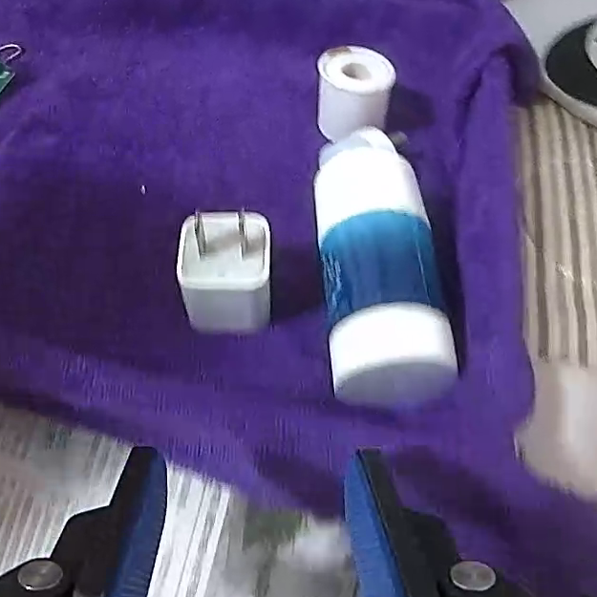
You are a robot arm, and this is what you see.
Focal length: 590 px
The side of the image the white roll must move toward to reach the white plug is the left.
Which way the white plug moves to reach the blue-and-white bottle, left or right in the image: right.
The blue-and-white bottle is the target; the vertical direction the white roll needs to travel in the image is down.
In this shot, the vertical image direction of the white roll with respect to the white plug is up.
